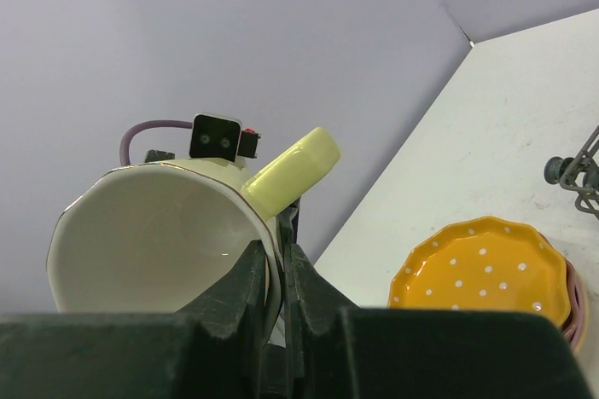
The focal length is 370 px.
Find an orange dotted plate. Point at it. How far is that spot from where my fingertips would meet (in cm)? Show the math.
Where the fingertips would meet: at (274, 249), depth: about 14.9 cm
Orange dotted plate: at (487, 266), depth: about 40.7 cm
Forward = object depth - fingertip depth = 40.7 - 14.9 = 25.8 cm
Right of the fingertips: about 23.0 cm
Down from the fingertips: about 5.1 cm
Total distance = sqrt(forward^2 + right^2 + down^2) = sqrt(25.8^2 + 23.0^2 + 5.1^2) = 34.9 cm
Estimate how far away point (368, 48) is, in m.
0.77
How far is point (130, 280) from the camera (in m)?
0.15
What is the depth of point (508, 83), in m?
0.66
